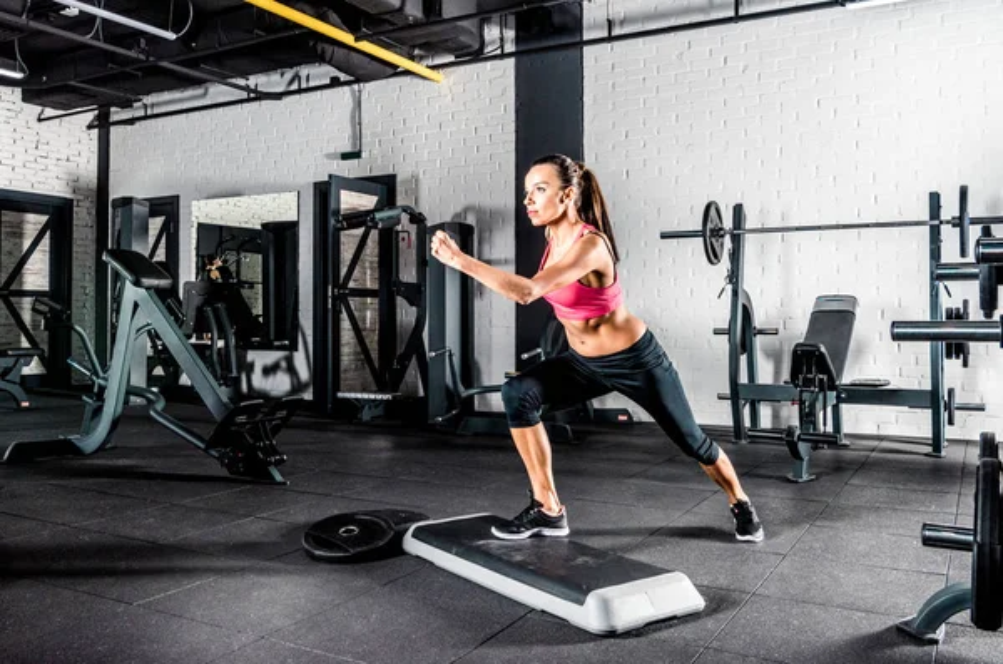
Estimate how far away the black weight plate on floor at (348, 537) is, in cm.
292.2
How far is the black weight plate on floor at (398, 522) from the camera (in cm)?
324.8
